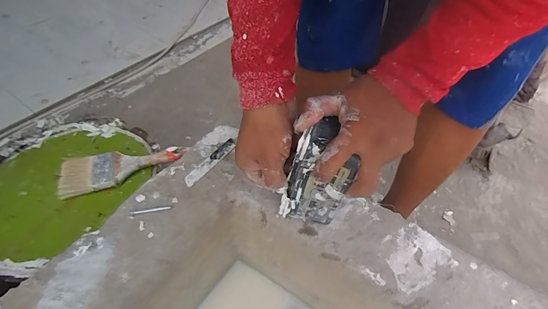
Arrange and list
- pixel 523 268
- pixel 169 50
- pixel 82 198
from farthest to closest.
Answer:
pixel 169 50 → pixel 523 268 → pixel 82 198

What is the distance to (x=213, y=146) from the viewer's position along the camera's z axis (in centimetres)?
48.0

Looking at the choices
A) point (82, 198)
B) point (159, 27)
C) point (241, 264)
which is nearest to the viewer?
point (82, 198)

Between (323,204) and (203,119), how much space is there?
657 mm

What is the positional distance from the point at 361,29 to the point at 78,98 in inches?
34.54

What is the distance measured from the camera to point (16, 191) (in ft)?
1.70

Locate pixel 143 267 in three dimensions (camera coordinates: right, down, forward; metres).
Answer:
(-0.147, 0.127, 0.359)

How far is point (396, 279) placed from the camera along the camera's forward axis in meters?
0.36

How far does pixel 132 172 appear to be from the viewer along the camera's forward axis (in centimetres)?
53.3

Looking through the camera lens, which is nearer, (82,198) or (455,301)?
(455,301)

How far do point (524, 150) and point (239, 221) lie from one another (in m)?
0.91

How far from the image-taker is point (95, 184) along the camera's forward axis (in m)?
0.51

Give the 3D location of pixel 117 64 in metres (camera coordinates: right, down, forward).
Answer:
(-0.535, -0.307, 1.086)

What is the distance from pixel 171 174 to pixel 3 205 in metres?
0.28

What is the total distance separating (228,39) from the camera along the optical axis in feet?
3.94

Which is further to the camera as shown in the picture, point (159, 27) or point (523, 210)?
point (159, 27)

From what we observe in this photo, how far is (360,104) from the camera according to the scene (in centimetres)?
30.3

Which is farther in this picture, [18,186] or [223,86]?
[223,86]

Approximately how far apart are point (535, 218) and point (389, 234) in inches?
25.09

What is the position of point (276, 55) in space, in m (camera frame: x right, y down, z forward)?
(0.003, -0.096, 0.304)

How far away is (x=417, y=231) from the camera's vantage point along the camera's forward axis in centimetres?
40.4

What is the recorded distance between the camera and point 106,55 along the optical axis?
110.0 cm

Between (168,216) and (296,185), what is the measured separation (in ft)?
0.56
